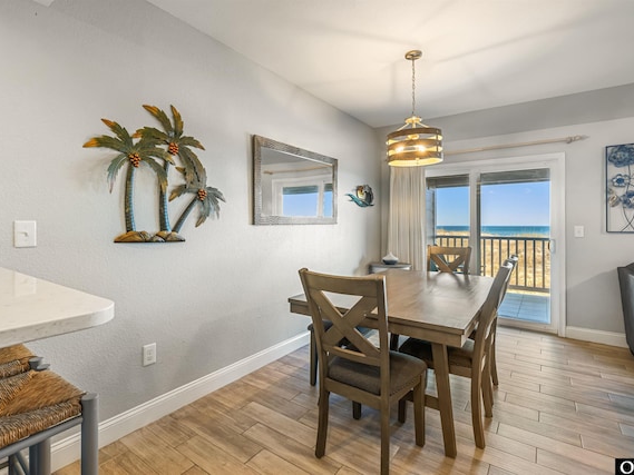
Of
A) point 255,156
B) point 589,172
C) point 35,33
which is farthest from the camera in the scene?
point 589,172

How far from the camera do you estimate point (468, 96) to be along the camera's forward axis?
3.42 meters

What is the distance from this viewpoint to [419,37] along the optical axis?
234 cm

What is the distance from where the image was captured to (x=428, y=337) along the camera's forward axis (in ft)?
4.96

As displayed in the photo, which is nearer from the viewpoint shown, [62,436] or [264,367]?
[62,436]

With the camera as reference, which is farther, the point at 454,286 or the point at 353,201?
the point at 353,201

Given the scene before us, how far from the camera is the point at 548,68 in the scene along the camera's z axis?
281 centimetres

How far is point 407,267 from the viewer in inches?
159

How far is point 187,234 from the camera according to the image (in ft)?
7.21

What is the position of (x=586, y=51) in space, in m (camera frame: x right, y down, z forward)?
(2.01, -1.39, 2.56)

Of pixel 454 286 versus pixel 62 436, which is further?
pixel 454 286

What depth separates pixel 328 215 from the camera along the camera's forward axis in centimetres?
355

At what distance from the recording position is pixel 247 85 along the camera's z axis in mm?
2607

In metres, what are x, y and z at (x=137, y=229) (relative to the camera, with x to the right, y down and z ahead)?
(-1.02, -0.04, 1.92)

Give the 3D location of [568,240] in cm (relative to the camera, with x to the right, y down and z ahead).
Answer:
(253, 3, 344)

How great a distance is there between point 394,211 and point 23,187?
369 centimetres

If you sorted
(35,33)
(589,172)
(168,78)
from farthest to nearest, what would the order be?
(589,172)
(168,78)
(35,33)

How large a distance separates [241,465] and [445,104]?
3652 millimetres

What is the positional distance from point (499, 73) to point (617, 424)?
265 centimetres

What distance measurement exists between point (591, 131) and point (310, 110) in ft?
8.93

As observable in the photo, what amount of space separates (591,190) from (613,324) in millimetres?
1287

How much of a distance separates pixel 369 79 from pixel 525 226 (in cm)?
233

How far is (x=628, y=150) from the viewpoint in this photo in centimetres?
315
